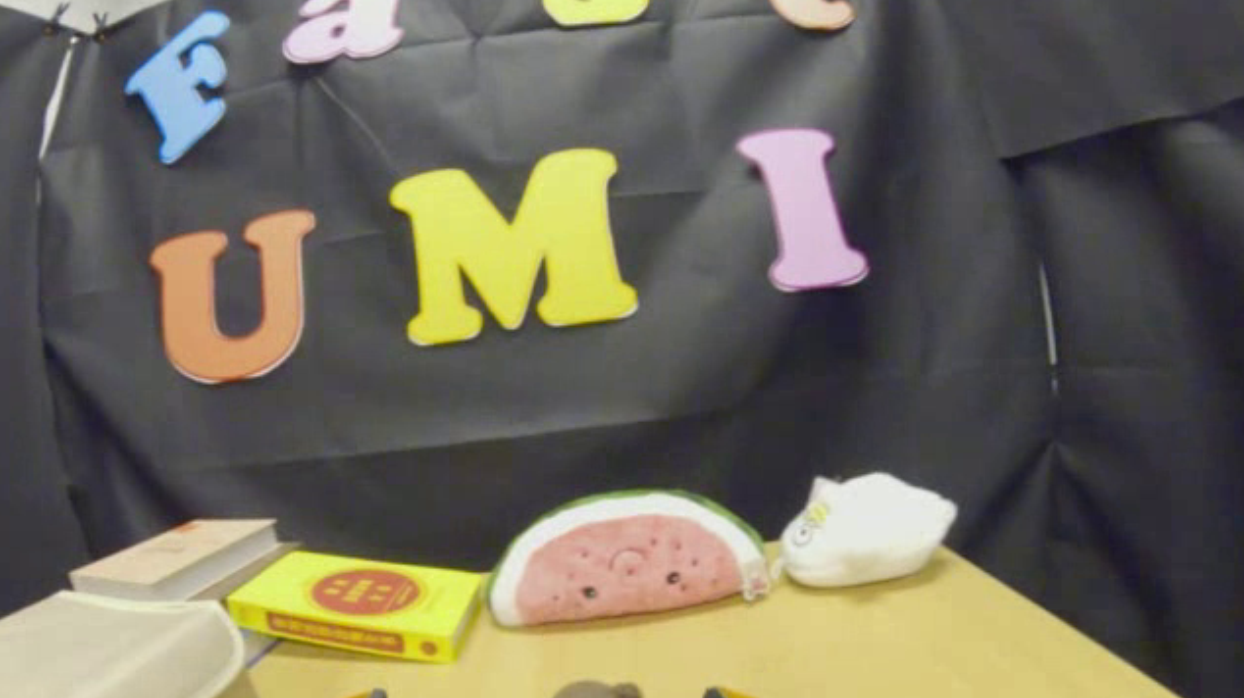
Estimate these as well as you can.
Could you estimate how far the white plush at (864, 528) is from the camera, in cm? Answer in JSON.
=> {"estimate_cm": 58.7}
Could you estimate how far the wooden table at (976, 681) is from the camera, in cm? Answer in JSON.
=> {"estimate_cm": 38.3}
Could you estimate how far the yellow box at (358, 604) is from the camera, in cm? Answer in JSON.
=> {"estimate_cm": 61.8}
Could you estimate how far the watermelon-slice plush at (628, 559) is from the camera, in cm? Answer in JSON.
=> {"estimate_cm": 63.1}
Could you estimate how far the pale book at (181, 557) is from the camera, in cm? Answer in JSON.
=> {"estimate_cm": 64.8}
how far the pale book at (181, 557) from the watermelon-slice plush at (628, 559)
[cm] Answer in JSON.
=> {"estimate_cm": 53.0}
